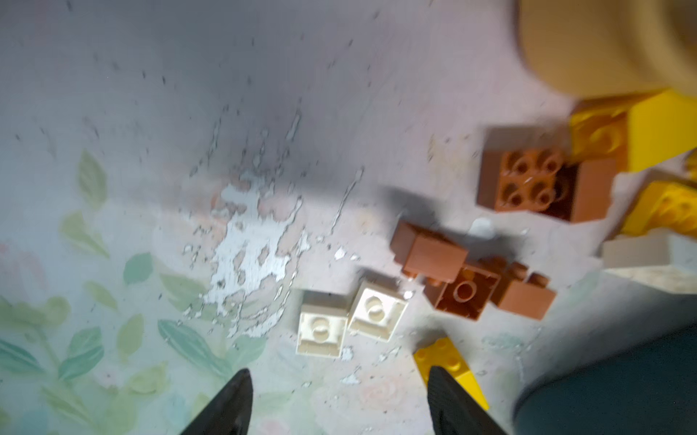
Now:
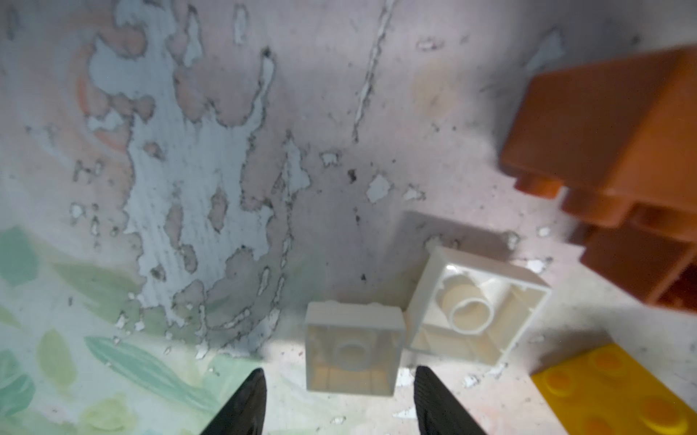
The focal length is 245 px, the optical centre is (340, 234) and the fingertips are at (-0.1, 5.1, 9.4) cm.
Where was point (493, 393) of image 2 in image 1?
[394, 366]
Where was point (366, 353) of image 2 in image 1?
[328, 333]
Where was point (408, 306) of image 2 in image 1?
[350, 310]
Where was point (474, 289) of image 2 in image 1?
[379, 302]
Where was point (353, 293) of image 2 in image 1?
[324, 302]
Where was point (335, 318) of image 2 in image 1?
[314, 313]
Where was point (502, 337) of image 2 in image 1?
[391, 326]
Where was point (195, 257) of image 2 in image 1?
[244, 277]
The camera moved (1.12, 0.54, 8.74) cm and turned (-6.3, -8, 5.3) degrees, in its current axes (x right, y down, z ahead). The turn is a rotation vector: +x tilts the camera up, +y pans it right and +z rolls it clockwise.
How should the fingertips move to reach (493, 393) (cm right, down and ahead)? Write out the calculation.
In image 1: (394, 366)
Lens distortion: small
Corrected for the turn = (394, 366) rotated by (6.3, 8, -5.3) degrees = (438, 331)
Parallax in y = 331 − 393 = -62 px
Pixels from centre = 331 − 234 = 97 px
Depth = (focal length × move down − pixels from centre × move ahead) / parallax = (245 × 0.54 − 97 × 8.74) / (-62) = (132.3 − 847.78) / (-62) = -715.48 / (-62) = 11.5 cm
Right of the camera ≈ 7.2 cm
Down from the camera ≈ 7.0 cm
Offset = (right, down, depth) − fingertips = (7.2, 7.0, 11.5) − (-0.1, 5.1, 9.4) = (7.3, 1.9, 2.1) cm
Would the fingertips close on that exact spot? no
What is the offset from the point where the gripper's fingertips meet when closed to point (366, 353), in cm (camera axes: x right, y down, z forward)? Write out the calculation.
In image 1: (328, 333)
Lens distortion: small
Corrected for the turn = (328, 333) rotated by (6.3, 8, -5.3) degrees = (370, 302)
Parallax in y = 302 − 353 = -51 px
Pixels from centre = 302 − 234 = 68 px
Depth = (focal length × move down − pixels from centre × move ahead) / parallax = (245 × 0.54 − 68 × 8.74) / (-51) = (132.3 − 594.32) / (-51) = -462.02 / (-51) = 9.1 cm
Right of the camera ≈ 1.0 cm
Down from the camera ≈ 4.1 cm
Offset = (right, down, depth) − fingertips = (1.0, 4.1, 9.1) − (-0.1, 5.1, 9.4) = (1.1, -1.0, -0.3) cm
Would the fingertips close on that exact spot? maybe
